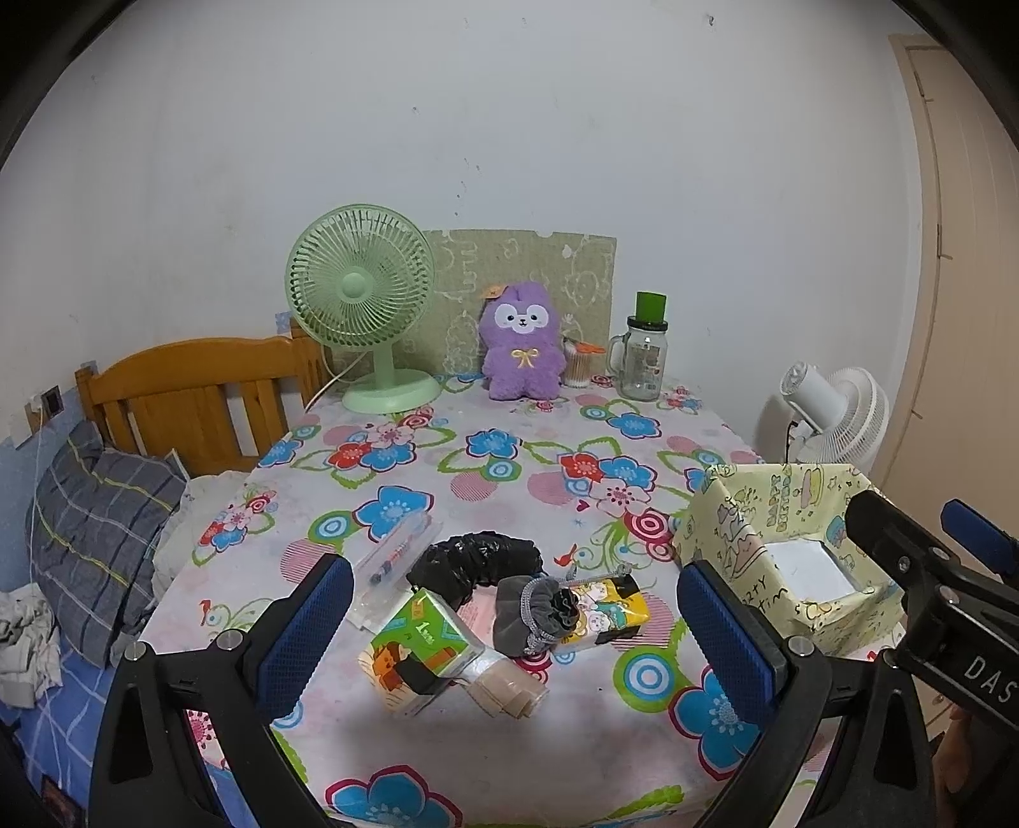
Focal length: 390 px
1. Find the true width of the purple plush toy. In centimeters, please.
13.6 cm.
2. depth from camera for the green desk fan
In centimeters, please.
47.6 cm.
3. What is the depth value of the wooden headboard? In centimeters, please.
68.9 cm.
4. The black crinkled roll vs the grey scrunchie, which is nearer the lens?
The grey scrunchie.
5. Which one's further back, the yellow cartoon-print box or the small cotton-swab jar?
The small cotton-swab jar.
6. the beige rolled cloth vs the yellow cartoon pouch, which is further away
The yellow cartoon pouch.
